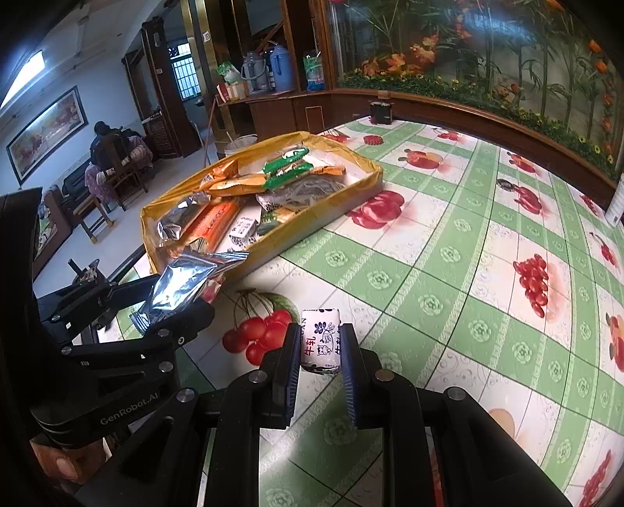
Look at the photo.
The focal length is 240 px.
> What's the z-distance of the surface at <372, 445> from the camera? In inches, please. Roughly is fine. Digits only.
5
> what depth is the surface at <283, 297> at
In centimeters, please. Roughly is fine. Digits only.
21
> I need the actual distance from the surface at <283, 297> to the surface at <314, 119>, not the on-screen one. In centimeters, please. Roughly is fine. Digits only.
145
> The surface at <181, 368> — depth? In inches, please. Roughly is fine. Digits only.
7
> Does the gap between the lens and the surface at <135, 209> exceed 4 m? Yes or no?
no
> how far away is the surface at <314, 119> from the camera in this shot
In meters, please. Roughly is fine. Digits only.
1.30
